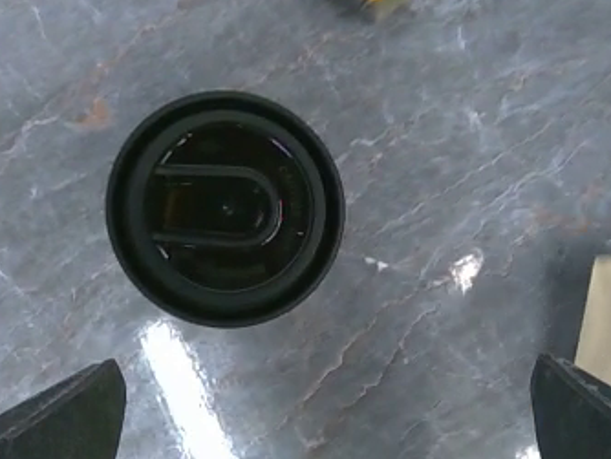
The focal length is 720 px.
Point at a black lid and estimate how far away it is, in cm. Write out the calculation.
Location: (224, 211)
Endpoints: (107, 209), (343, 209)
Apparent span = 343 - 107 = 236 px
Physical span: about 8.7 cm
Depth = focal length * physical span / apparent span = 720 * 8.7 / 236 = 26.5 cm
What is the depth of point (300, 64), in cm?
36.2
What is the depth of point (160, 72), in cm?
35.4
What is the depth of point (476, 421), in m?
0.384
